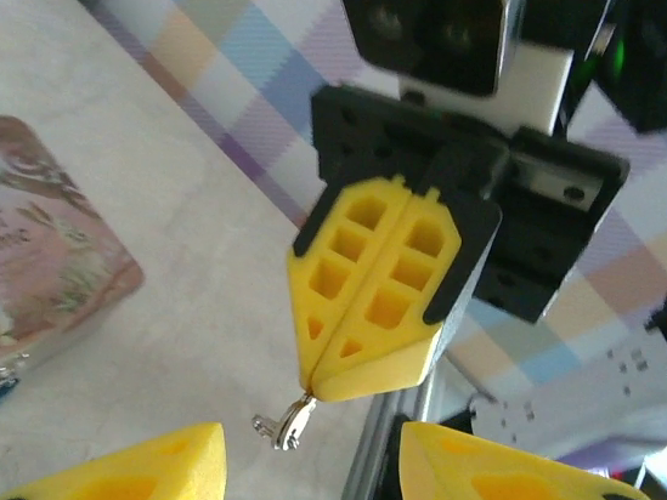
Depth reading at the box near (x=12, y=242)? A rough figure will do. I'd say 32 centimetres.
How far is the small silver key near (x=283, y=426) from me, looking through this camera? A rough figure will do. 13 centimetres or so.
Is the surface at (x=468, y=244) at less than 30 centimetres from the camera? yes
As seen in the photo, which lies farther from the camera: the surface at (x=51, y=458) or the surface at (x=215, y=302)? The surface at (x=215, y=302) is farther.
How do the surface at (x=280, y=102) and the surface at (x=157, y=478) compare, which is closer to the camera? I'd say the surface at (x=157, y=478).
